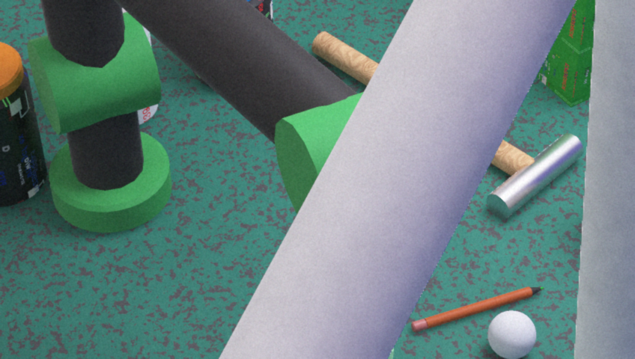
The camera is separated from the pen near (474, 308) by 1.3 m.
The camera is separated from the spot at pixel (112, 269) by 1.3 m.
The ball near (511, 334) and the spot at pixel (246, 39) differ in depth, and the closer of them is the spot at pixel (246, 39).
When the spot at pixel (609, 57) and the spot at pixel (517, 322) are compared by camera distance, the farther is the spot at pixel (517, 322).
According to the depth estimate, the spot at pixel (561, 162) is 1.4 m from the camera.
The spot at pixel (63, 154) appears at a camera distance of 1.4 m.
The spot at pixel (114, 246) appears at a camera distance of 1.3 m.
